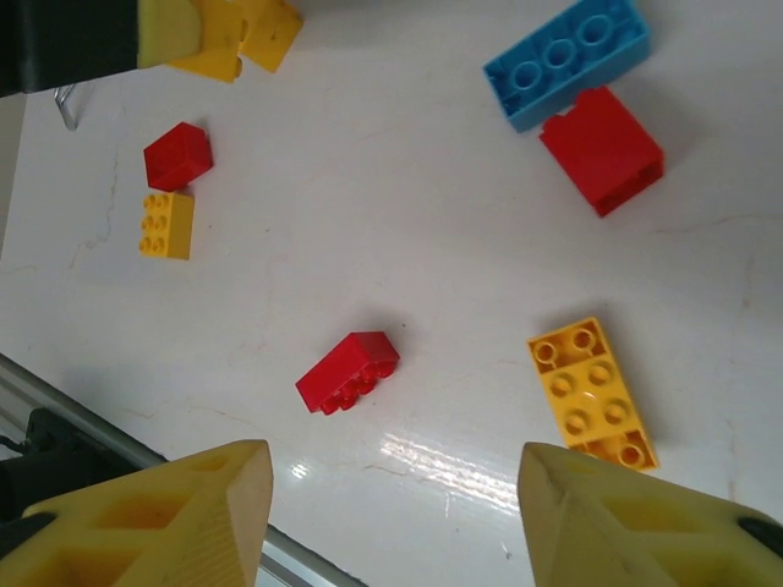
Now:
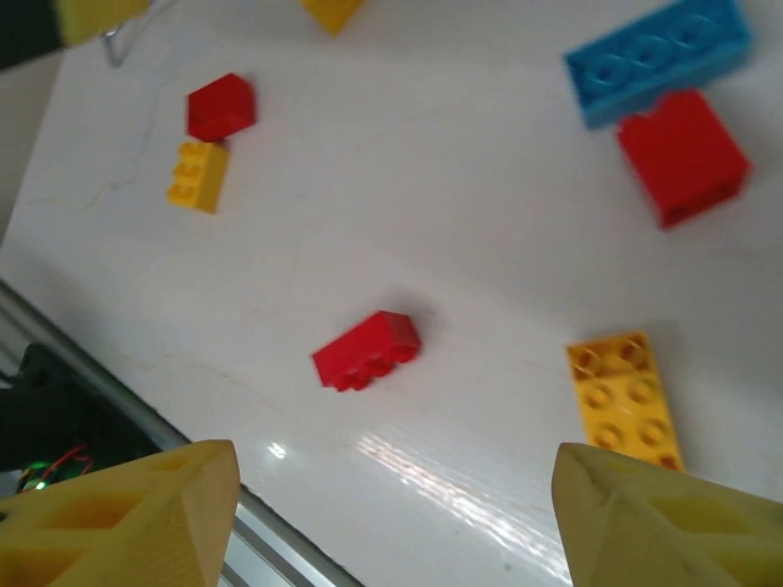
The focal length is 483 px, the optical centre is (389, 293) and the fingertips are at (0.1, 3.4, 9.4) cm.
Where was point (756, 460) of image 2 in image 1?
[715, 423]
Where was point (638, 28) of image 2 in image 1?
[544, 34]
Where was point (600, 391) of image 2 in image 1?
[562, 379]
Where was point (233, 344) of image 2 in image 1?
[224, 381]
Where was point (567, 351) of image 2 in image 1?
[529, 346]
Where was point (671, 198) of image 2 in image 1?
[598, 190]
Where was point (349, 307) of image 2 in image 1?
[326, 331]
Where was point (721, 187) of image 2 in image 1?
[643, 174]
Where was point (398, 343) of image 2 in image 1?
[375, 360]
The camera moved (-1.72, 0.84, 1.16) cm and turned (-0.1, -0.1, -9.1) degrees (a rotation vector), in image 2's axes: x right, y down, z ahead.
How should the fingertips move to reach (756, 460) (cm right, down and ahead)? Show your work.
In image 1: (715, 423)
Lens distortion: small
With the camera's turn undone = (715, 423) rotated by (0.1, 0.1, 9.1) degrees = (691, 472)
Shift in x = 691 − 756 = -65 px
Pixels from centre = 691 − 389 = 302 px
Depth = (focal length × move right − pixels from centre × move ahead) / shift = (483 × (-1.72) − 302 × 1.16) / (-65) = (-830.76 − 350.32) / (-65) = -1181.08 / (-65) = 18.2 cm
Right of the camera ≈ 14.1 cm
Down from the camera ≈ 6.4 cm
Offset = (right, down, depth) − fingertips = (14.1, 6.4, 18.2) − (0.1, 3.4, 9.4) = (14.0, 3.0, 8.8) cm
If I closed now, would that point be between the fingertips? no
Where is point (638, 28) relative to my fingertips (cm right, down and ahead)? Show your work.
In image 1: (544, 34)
Lens distortion: small
With the camera's turn undone = (544, 34) rotated by (0.1, 0.1, 9.1) degrees = (584, 61)
Shift in x = 584 − 638 = -54 px
Pixels from centre = 584 − 389 = 195 px
Depth = (focal length × move right − pixels from centre × move ahead) / shift = (483 × (-1.72) − 195 × 1.16) / (-54) = (-830.76 − 226.2) / (-54) = -1056.96 / (-54) = 19.6 cm
Right of the camera ≈ 10.3 cm
Down from the camera ≈ -10.9 cm
Offset = (right, down, depth) − fingertips = (10.3, -10.9, 19.6) − (0.1, 3.4, 9.4) = (10.2, -14.3, 10.2) cm
If I closed now, would that point be between the fingertips? no
